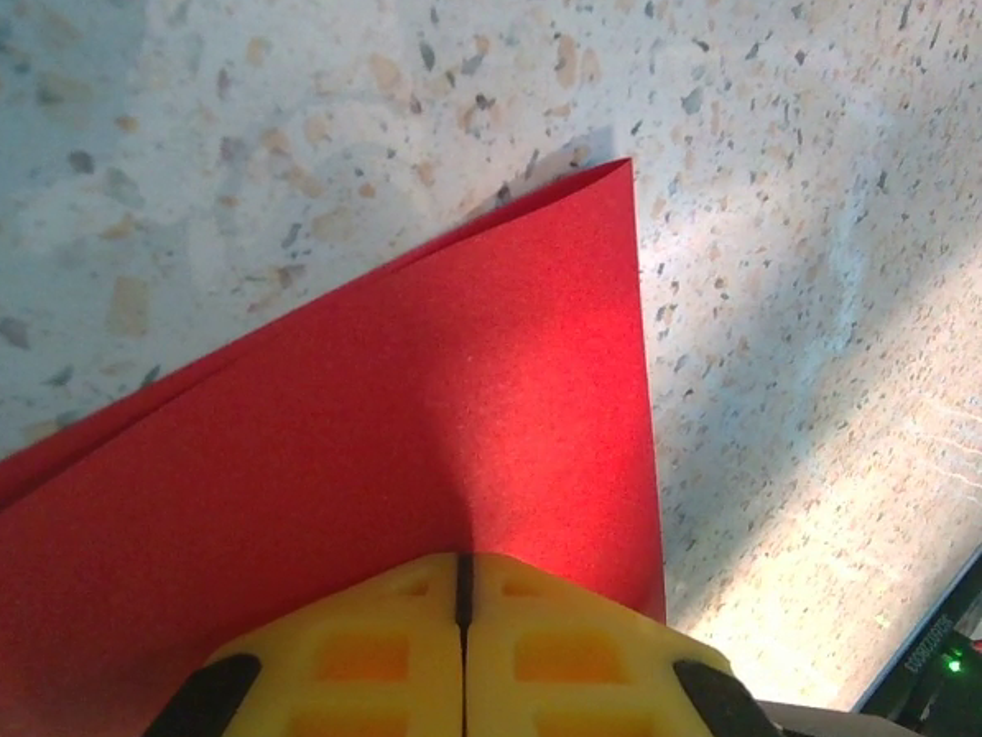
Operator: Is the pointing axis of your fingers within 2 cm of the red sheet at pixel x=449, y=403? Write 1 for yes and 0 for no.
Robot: 0
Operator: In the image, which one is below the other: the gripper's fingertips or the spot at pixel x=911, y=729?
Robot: the spot at pixel x=911, y=729
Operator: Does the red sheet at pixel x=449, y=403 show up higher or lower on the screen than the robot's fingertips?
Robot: higher
